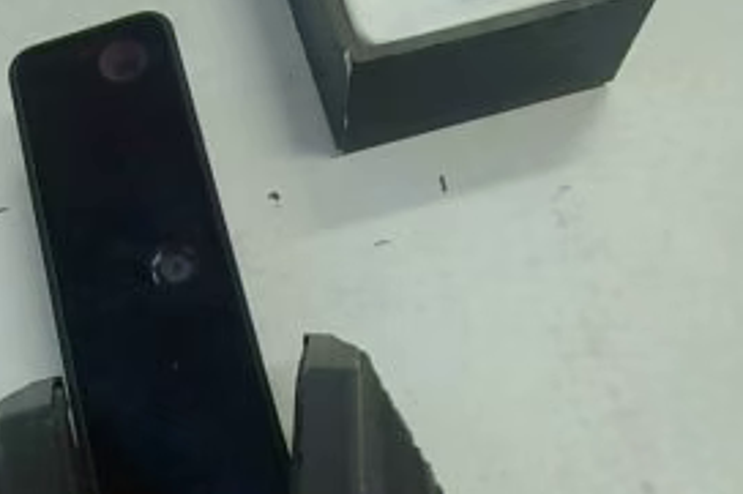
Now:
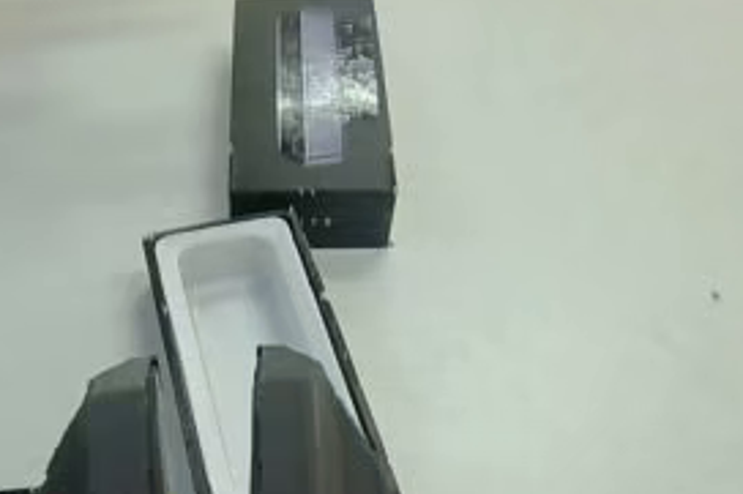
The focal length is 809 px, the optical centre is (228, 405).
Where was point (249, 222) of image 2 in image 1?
out of view
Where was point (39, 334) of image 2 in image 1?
out of view
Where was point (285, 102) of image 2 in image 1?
out of view
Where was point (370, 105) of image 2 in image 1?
out of view
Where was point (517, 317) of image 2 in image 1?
out of view
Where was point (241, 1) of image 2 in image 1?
out of view
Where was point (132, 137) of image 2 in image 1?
out of view
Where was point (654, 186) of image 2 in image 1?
out of view
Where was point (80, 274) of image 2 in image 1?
out of view
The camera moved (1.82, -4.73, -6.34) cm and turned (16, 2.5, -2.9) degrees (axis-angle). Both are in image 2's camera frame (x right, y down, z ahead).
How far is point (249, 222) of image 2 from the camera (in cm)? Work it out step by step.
In image 1: out of view, so can't triangulate
Depth by eye ≈ 25.0 cm
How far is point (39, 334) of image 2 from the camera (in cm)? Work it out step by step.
In image 1: out of view, so can't triangulate
Depth by eye ≈ 25.7 cm
